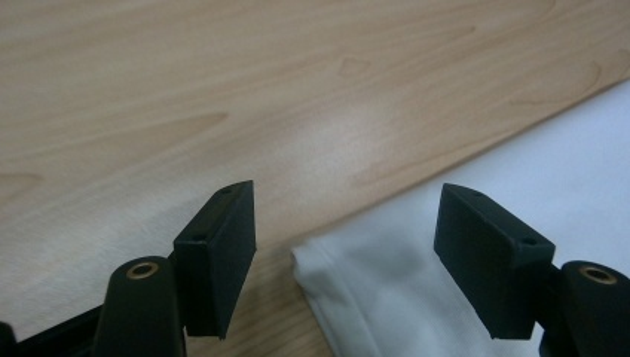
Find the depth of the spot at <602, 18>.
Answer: Around 0.25 meters.
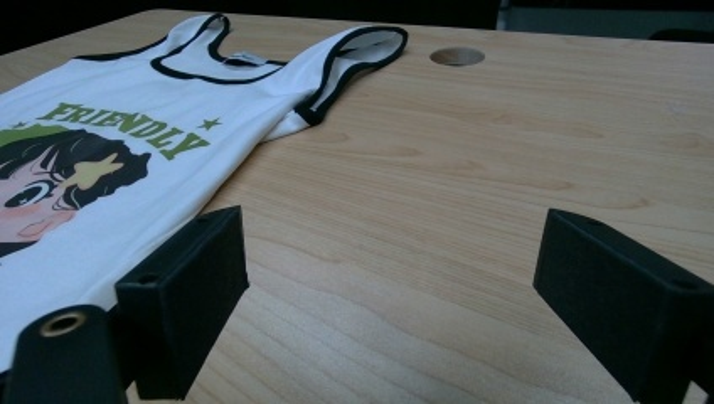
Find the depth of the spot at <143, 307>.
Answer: Around 0.06 meters.
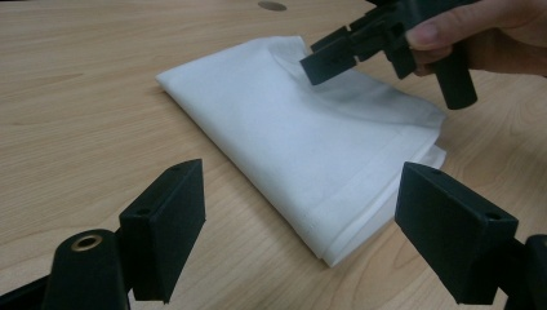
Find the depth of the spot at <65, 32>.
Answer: Around 0.30 meters.
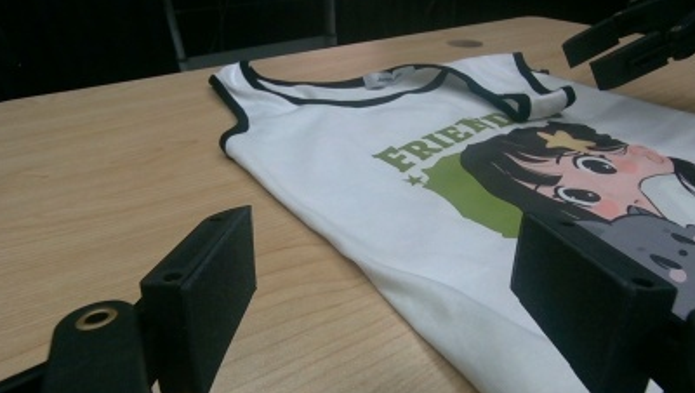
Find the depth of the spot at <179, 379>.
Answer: Around 0.07 meters.
